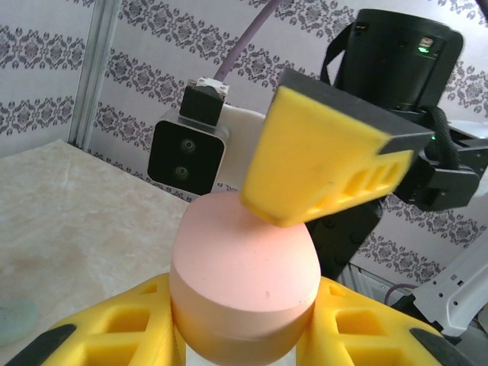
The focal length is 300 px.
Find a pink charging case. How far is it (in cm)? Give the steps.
Location: (242, 278)
Endpoints: (170, 264), (314, 301)
Span in pixels = sqrt((314 - 170)**2 + (301 - 264)**2) = 149 px
Actual span ~ 3.5 cm
Depth = focal length * actual span / span in pixels = 300 * 3.5 / 149 = 7.0 cm
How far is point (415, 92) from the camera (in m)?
0.186
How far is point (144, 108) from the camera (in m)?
0.730
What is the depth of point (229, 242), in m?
0.076
